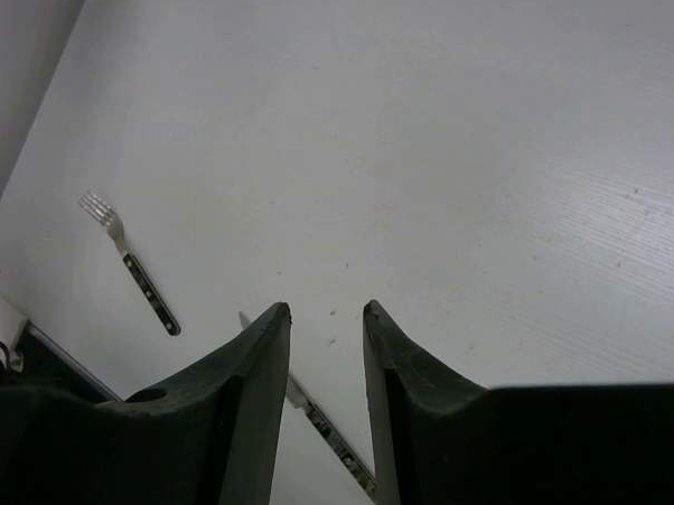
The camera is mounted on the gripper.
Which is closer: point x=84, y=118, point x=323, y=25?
Point x=323, y=25.
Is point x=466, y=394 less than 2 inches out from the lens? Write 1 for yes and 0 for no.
0
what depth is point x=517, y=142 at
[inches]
Around 14.6 inches.
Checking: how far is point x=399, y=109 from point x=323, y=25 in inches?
Around 5.3 inches.
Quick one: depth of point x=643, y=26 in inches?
Around 13.7 inches.
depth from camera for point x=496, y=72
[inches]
Around 15.2 inches.
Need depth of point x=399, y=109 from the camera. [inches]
Around 16.3 inches.
